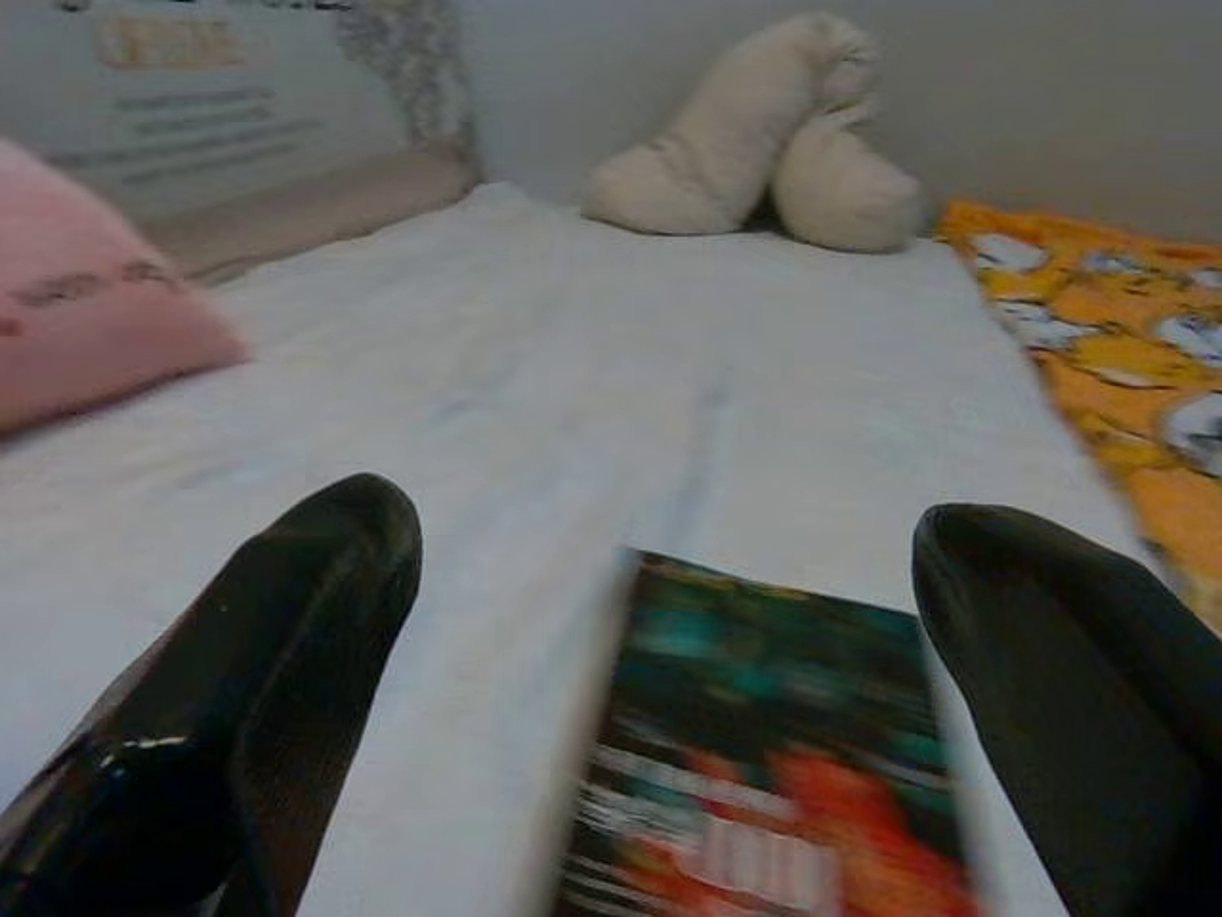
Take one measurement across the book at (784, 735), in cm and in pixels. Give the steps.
Actual span ≈ 12.8 cm
Edge pixels: (598, 735), (938, 735)
Apparent span = 938 - 598 = 340 px
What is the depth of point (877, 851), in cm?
24.5
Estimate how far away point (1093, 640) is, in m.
0.067
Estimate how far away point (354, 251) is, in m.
0.861
